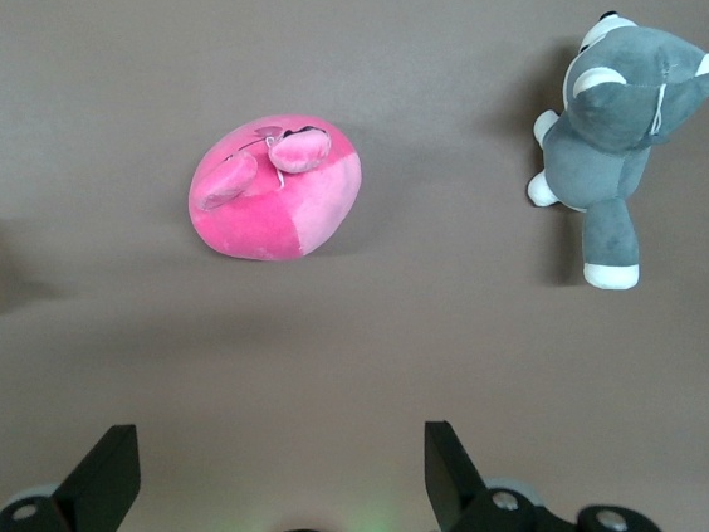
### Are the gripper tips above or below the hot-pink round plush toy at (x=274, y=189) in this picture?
below

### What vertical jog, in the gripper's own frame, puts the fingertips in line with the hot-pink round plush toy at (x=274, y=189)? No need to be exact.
9 centimetres up

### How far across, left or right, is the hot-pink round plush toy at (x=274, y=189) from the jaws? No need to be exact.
2 centimetres to the left

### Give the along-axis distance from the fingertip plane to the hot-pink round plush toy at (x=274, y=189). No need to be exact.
29 centimetres

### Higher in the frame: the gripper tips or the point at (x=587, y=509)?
the gripper tips

